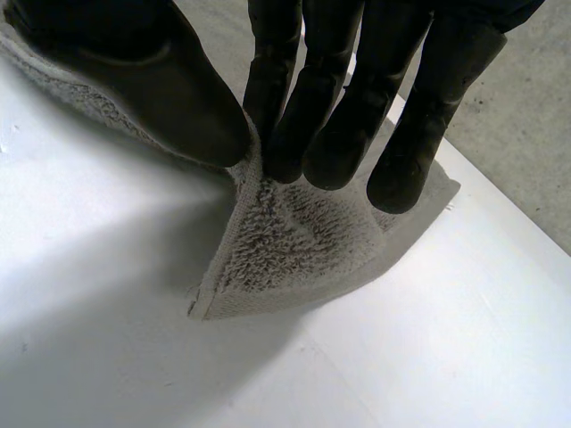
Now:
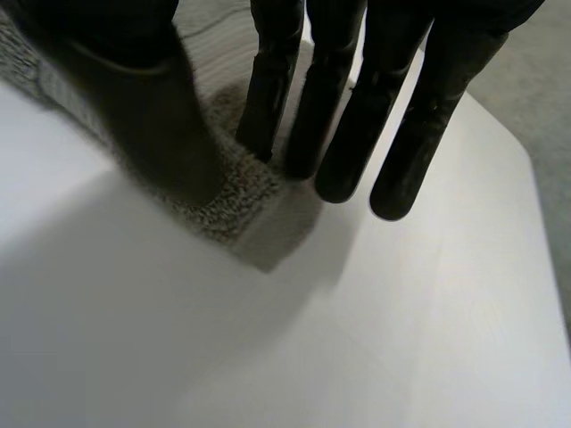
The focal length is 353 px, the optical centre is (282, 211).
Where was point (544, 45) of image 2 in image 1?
out of view
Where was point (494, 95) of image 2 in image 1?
out of view
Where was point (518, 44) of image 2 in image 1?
out of view
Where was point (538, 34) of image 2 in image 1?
out of view
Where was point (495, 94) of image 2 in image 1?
out of view
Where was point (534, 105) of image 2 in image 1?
out of view
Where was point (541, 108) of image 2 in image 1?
out of view
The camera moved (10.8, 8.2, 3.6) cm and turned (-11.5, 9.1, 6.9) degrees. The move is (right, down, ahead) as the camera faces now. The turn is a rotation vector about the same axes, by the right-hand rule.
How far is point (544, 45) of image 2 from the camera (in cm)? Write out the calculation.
Match in image 1: out of view, so can't triangulate
Depth ≈ 48.0 cm
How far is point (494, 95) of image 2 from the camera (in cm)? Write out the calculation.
Match in image 1: out of view, so can't triangulate
Depth ≈ 53.3 cm
